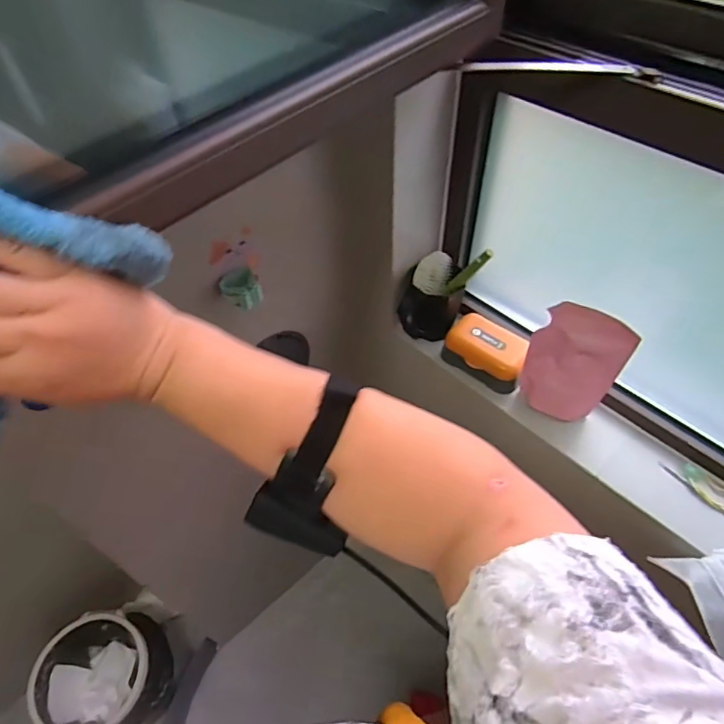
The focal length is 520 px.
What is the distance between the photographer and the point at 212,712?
4.158 ft

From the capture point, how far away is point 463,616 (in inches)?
9.78

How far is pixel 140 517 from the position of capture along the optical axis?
4.591 feet

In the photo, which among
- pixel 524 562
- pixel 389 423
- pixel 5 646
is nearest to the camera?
pixel 524 562

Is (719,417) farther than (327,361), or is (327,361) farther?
(719,417)

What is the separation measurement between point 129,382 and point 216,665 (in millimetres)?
1304

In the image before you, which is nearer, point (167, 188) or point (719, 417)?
point (167, 188)

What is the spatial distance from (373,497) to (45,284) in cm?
21.5

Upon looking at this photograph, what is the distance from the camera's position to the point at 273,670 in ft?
4.33

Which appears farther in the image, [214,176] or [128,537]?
[128,537]

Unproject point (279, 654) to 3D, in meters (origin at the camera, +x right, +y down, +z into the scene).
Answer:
(-0.221, 0.783, 1.337)

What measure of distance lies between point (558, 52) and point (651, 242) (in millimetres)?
776

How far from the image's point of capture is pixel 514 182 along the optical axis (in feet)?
4.68

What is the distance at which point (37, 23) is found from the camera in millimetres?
931

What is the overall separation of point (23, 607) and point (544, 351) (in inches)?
54.72

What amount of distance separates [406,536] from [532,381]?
487 millimetres

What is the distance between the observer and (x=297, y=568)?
1551mm

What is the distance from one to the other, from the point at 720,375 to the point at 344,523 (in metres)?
1.06

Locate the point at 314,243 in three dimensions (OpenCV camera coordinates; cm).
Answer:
(-7.0, -17.1, 76.7)

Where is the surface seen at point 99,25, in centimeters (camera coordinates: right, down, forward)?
(-48.5, -61.8, 98.1)

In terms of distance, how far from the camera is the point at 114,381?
1.018 ft

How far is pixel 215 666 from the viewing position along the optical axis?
4.337 ft

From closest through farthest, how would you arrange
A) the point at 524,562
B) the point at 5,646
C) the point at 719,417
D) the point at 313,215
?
the point at 524,562
the point at 313,215
the point at 719,417
the point at 5,646
